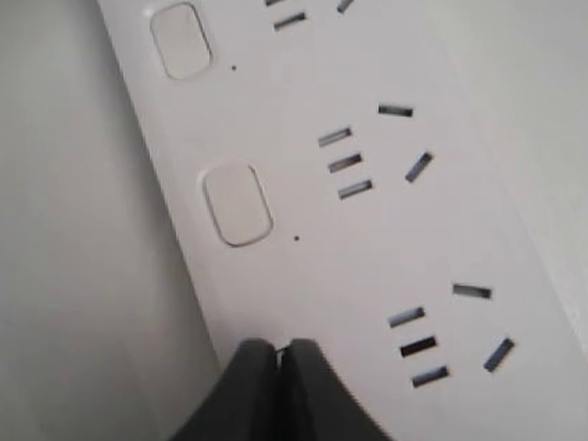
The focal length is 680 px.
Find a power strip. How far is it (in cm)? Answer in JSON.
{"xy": [253, 117], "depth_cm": 16.5}
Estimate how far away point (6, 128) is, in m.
0.193
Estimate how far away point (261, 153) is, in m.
0.162
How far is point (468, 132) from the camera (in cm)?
15.8
